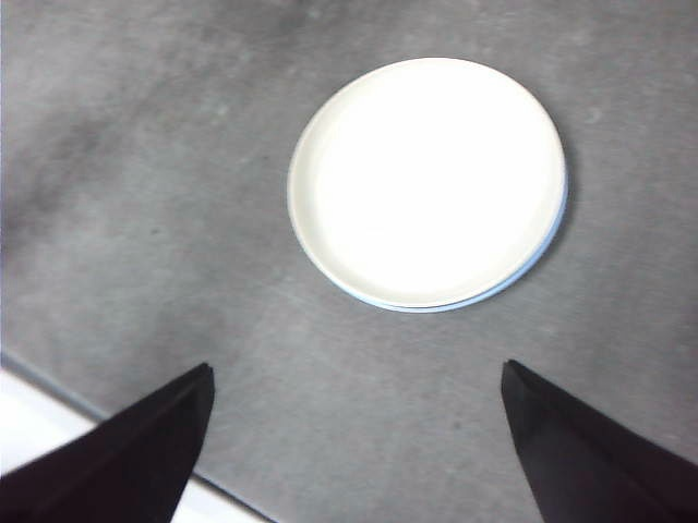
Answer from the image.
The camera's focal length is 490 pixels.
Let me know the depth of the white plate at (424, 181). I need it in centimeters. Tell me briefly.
Measured from the camera, the white plate at (424, 181) is 39.8cm away.
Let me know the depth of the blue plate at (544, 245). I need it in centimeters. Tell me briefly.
Measured from the camera, the blue plate at (544, 245) is 34.1cm away.
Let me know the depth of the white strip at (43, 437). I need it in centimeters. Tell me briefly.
Measured from the camera, the white strip at (43, 437) is 40.2cm away.
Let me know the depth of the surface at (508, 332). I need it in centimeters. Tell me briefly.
Measured from the camera, the surface at (508, 332) is 34.5cm away.
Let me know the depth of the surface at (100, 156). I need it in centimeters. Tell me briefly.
Measured from the camera, the surface at (100, 156) is 50.0cm away.
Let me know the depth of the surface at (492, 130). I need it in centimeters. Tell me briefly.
Measured from the camera, the surface at (492, 130) is 39.4cm away.
